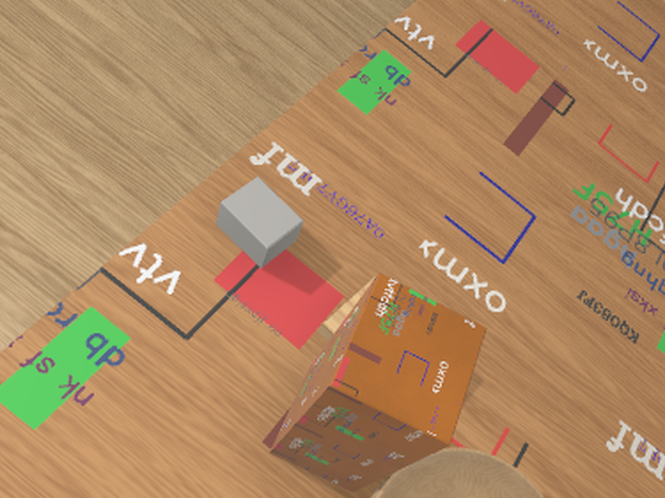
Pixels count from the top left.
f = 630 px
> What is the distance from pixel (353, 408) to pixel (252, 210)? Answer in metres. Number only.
0.208
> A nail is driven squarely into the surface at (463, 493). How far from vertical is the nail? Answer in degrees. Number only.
51
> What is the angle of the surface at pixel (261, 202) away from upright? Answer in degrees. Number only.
90
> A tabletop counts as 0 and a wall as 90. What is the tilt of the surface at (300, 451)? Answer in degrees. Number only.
90
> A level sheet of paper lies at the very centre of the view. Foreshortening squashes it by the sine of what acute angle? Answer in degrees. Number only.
57
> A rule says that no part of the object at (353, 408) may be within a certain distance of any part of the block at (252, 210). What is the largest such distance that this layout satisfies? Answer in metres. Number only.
0.084
